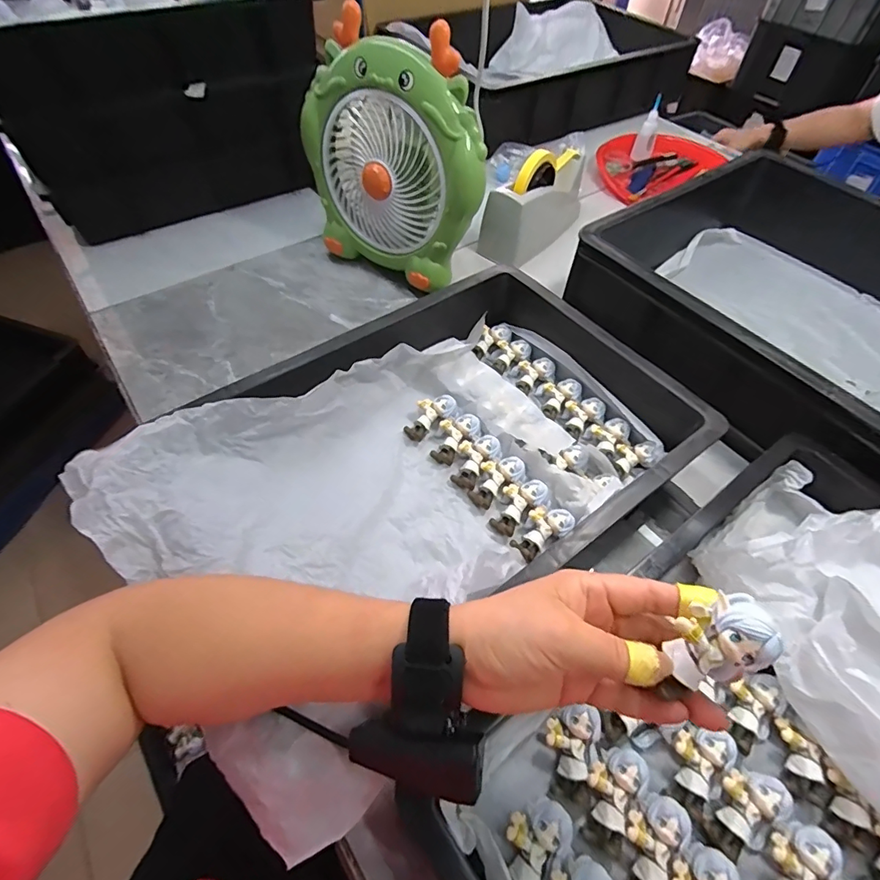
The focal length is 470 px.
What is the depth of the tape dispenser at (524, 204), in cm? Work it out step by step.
Endpoints: (479, 254), (584, 156)
Physical size ≈ 22.6 cm
Size in the image = √((584 − 479)² + (254 − 156)²) = 144 px
Distance = focal length × physical size ÷ size in the image = 470 × 22.6 ÷ 144 = 73.8 cm
